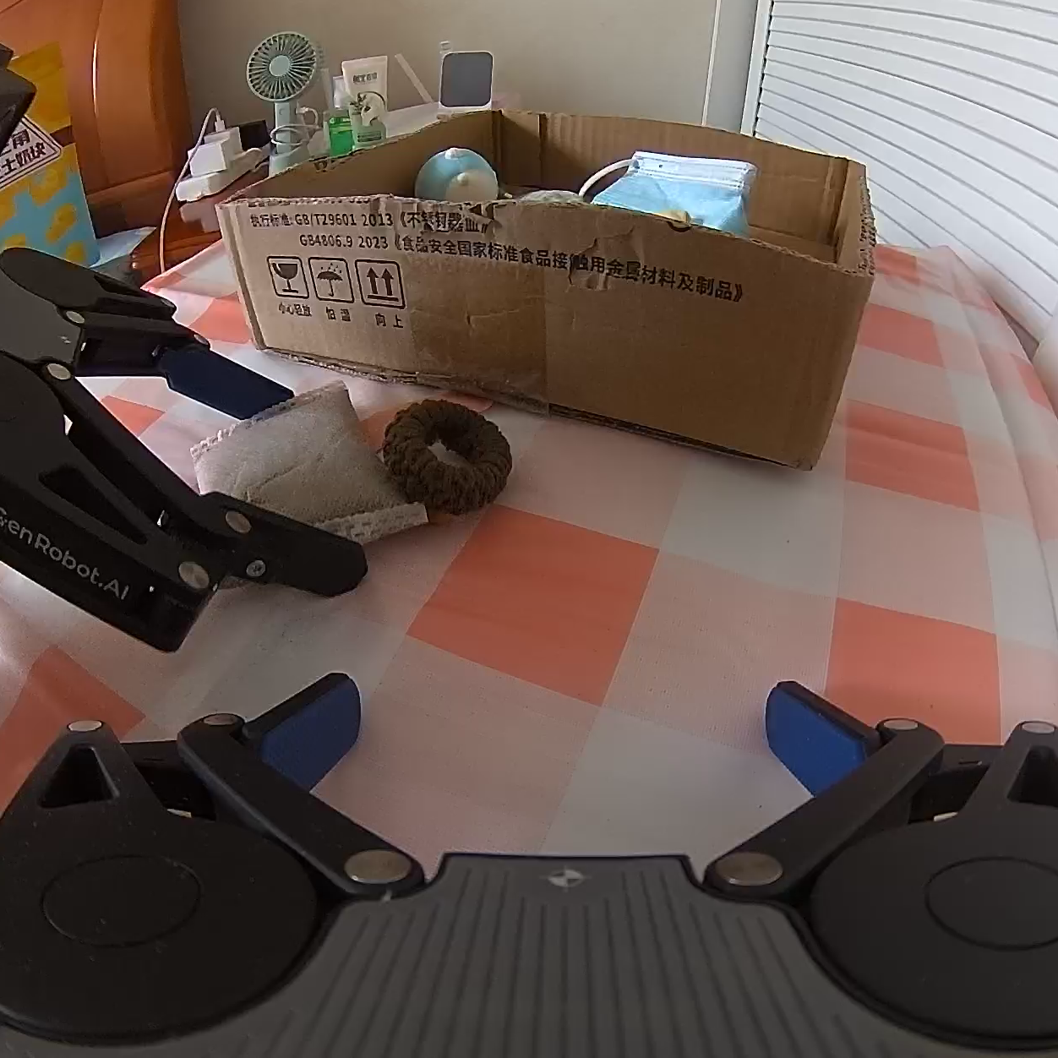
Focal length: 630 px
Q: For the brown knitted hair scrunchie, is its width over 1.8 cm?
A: Yes.
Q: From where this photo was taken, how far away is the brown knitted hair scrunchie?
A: 18.3 cm.
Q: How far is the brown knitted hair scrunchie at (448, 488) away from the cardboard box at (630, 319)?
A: 7.7 cm.
